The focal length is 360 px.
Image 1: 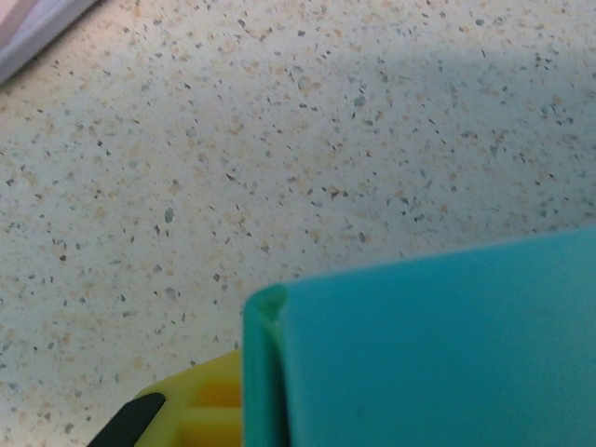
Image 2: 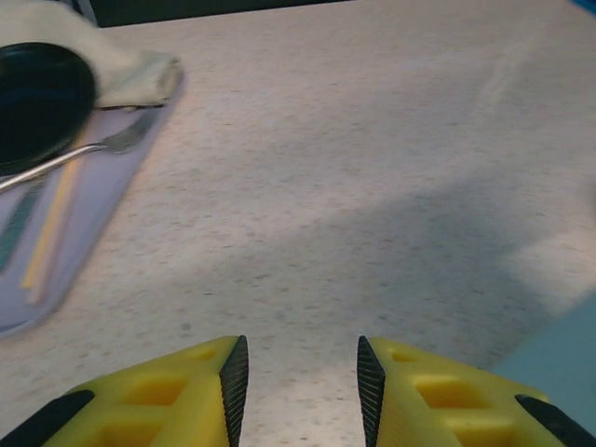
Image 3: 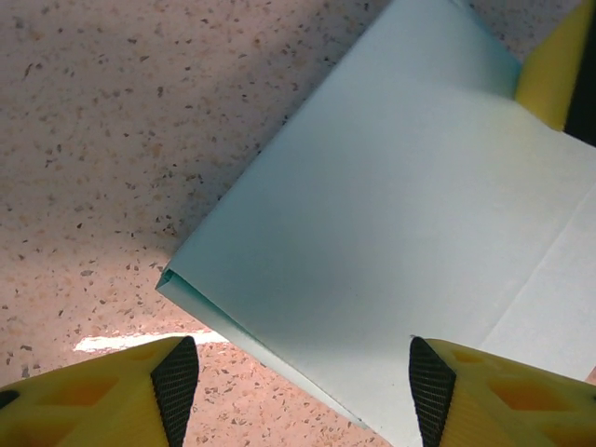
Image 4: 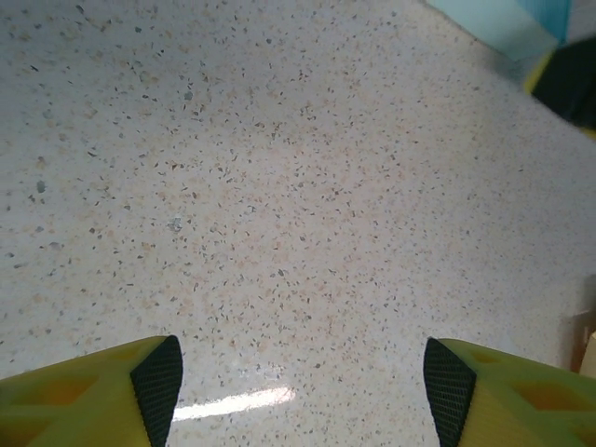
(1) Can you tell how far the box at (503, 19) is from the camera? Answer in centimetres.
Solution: Approx. 29.0 cm.
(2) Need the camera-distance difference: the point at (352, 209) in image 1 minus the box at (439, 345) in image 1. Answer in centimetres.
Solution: Approx. 8.1 cm.
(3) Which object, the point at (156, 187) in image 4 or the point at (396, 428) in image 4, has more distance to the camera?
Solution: The point at (396, 428) in image 4.
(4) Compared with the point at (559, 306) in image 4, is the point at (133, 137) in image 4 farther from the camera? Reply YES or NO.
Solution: NO.
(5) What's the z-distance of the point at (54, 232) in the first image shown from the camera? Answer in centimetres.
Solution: Approx. 13.4 cm.
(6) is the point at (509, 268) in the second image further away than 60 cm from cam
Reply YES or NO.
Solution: NO.
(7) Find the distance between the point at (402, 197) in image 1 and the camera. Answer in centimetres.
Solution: Approx. 13.4 cm.
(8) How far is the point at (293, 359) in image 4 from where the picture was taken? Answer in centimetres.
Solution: Approx. 24.1 cm.
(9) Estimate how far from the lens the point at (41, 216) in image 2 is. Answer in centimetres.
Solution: Approx. 27.6 cm.
